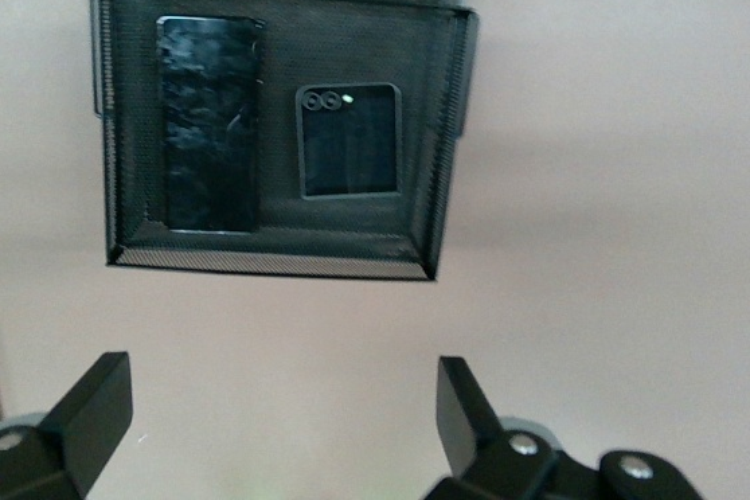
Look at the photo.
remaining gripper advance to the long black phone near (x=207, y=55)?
8.3 inches
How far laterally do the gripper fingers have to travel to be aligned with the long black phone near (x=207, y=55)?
2.6 inches left
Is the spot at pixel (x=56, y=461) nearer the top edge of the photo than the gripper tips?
no
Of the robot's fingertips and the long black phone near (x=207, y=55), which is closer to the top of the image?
the long black phone near (x=207, y=55)
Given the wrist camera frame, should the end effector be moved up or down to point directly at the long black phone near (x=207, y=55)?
up
